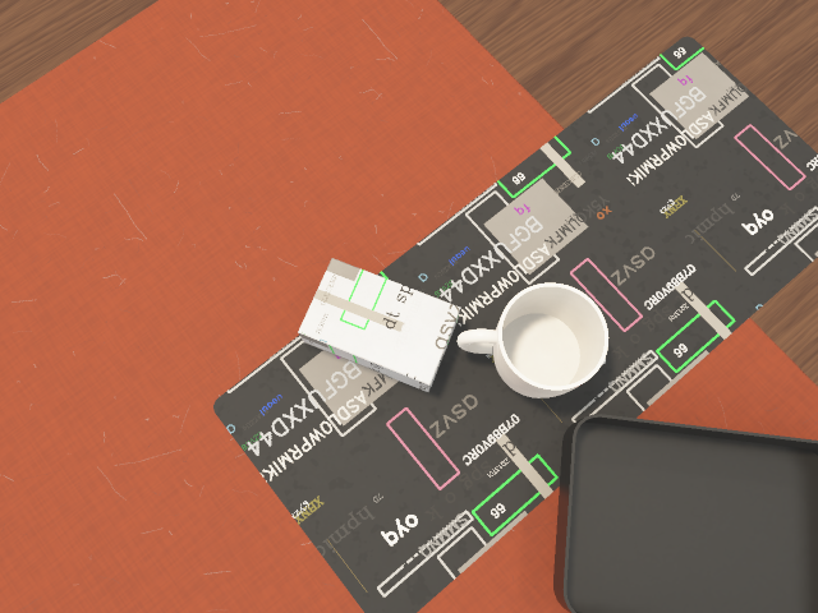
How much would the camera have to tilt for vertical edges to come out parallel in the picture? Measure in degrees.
75
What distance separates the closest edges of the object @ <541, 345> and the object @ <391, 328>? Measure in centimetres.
0.6
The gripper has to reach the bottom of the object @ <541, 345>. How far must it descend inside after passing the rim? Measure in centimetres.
6.2
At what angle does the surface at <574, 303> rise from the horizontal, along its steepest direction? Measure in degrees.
89
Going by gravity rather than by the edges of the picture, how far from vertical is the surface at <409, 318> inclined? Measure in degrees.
90
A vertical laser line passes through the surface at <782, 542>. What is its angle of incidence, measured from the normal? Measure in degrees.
0
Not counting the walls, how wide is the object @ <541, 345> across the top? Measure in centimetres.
7.2
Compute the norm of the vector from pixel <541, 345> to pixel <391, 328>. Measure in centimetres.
12.2
